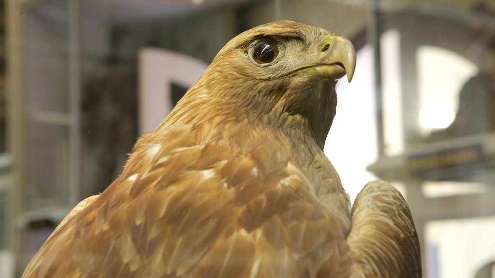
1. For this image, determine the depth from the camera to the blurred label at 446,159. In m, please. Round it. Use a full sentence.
In camera coordinates, the blurred label at 446,159 has a depth of 2.19 m.
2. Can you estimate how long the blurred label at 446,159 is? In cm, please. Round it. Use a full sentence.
The true length of the blurred label at 446,159, not its pixel size, is 20 cm.
